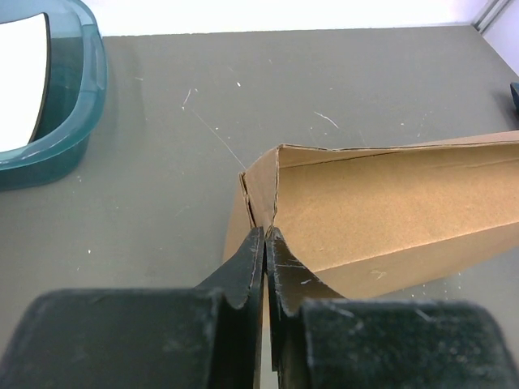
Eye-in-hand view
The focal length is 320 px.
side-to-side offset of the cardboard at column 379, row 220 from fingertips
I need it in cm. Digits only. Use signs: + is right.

6.3

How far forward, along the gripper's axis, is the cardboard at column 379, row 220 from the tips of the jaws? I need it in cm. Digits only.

2.2

